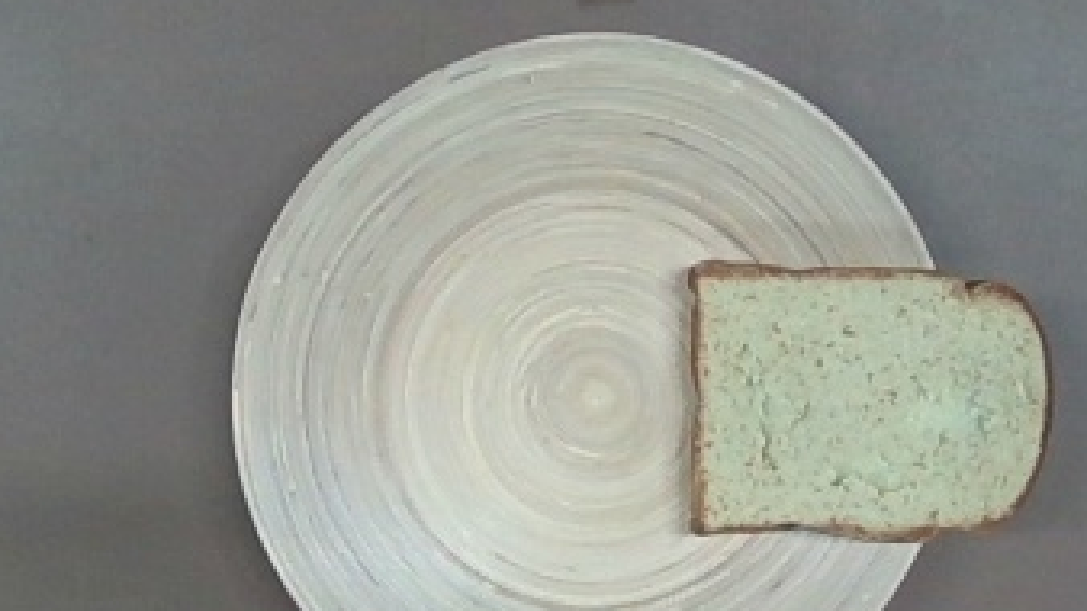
**Question:** Looking at the picture, what's the actual width of the bread near column 869, row 400 in millimetres? Number only.
**Answer:** 141

